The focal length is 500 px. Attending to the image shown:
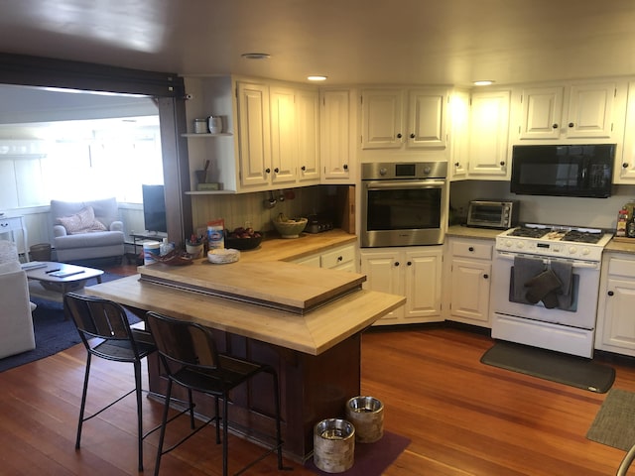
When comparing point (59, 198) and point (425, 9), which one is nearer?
point (425, 9)

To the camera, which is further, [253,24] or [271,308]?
[271,308]

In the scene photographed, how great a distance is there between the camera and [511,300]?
4062mm

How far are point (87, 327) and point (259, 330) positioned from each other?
1.01 metres

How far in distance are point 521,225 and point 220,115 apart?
113 inches

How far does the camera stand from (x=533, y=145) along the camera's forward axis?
13.7 feet

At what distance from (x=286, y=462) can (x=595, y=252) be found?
267 cm

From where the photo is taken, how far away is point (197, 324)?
2.23 meters

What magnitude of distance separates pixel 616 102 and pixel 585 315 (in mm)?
1656

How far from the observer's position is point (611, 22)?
212cm

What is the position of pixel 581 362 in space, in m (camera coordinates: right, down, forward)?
(2.04, 0.96, 3.83)

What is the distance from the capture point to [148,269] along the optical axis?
315 centimetres

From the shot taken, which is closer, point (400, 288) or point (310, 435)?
point (310, 435)

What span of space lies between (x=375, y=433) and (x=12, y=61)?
9.25ft

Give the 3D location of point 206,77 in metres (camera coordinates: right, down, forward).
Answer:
(-0.79, -1.15, 3.56)

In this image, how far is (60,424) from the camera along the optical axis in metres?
3.03

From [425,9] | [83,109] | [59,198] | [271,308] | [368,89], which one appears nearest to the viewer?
[425,9]

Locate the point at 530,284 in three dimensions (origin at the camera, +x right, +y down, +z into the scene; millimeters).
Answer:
(1662, 360, 3869)

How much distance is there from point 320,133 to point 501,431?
8.83 feet

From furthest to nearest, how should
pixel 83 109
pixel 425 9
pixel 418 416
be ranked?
pixel 83 109 > pixel 418 416 > pixel 425 9

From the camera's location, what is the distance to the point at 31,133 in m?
7.86

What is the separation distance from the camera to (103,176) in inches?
325

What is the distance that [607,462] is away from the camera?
264 cm
